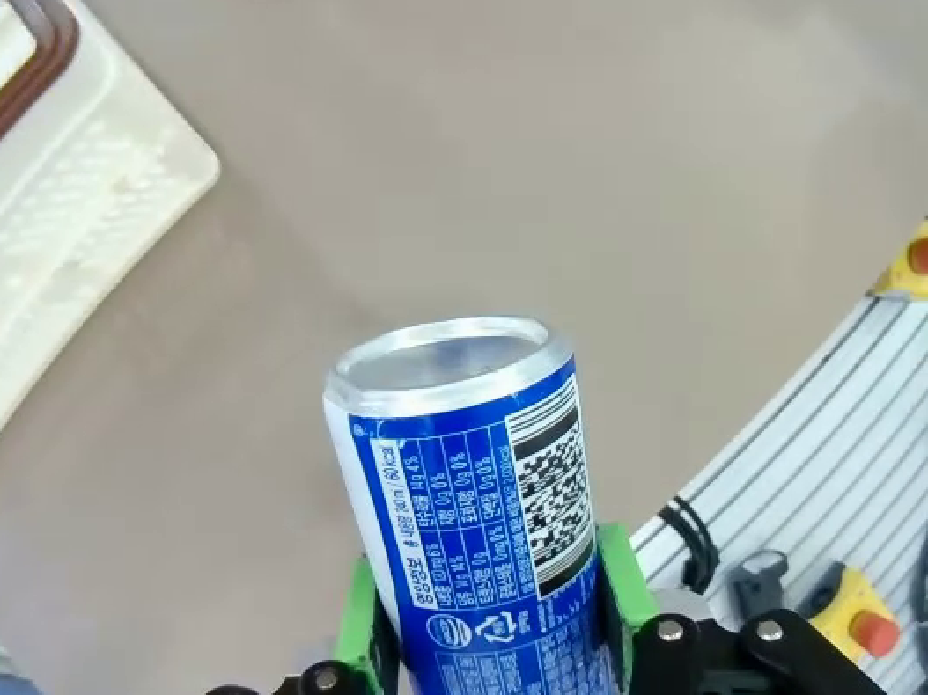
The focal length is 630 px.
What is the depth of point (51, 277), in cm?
28.8
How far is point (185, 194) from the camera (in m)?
0.34
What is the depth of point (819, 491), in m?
0.54
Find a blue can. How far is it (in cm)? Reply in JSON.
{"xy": [453, 416], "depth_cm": 10.1}
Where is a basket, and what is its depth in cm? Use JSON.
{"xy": [50, 162], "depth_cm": 21.3}
